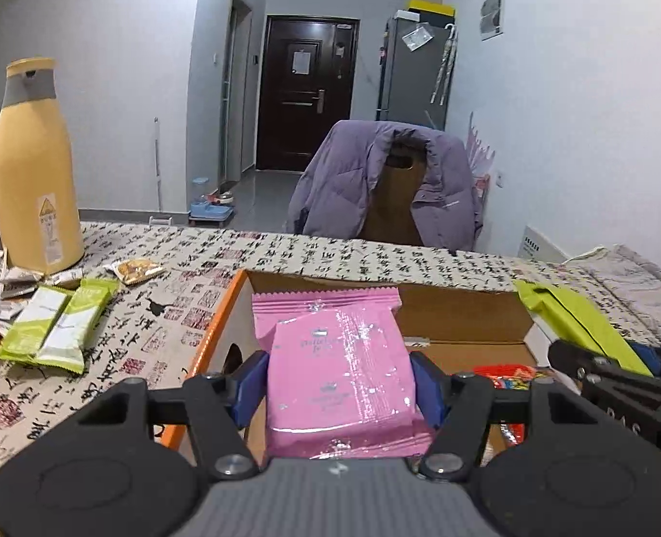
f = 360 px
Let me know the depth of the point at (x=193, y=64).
2.24 m
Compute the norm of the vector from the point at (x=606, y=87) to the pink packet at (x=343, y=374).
1.35 m
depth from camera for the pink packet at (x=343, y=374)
0.13 m
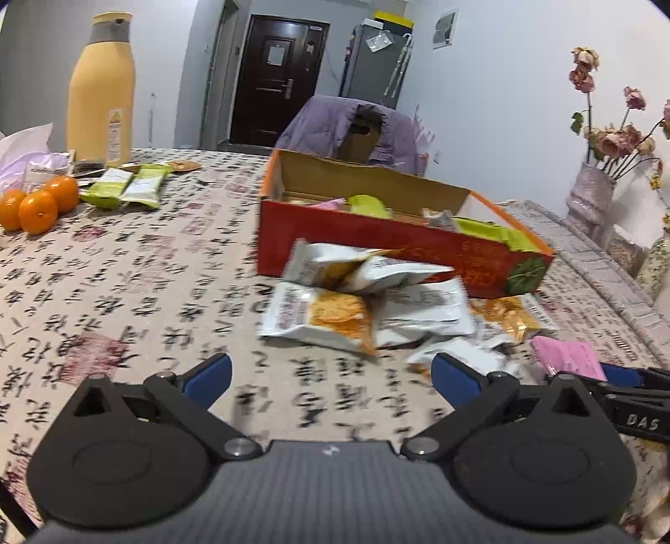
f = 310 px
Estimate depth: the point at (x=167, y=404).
0.07 m
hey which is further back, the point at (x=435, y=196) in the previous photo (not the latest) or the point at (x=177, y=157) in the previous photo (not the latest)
The point at (x=177, y=157) in the previous photo (not the latest)
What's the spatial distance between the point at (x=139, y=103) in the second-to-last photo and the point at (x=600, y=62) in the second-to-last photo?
2.84 m
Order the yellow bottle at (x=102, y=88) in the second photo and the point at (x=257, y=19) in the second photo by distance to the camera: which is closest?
The yellow bottle at (x=102, y=88) in the second photo
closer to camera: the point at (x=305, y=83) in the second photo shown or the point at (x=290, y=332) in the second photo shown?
The point at (x=290, y=332) in the second photo shown
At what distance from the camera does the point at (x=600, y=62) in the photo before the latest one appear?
0.84 m
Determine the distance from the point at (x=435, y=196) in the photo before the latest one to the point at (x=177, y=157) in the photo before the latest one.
2.11 m
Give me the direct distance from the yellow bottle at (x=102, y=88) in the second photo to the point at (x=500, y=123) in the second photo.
1.57 m
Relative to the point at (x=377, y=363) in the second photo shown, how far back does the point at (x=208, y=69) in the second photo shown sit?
2.41 m
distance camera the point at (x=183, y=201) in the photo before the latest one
2.61 m
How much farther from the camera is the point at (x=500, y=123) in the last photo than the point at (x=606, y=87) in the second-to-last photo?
0.39 m
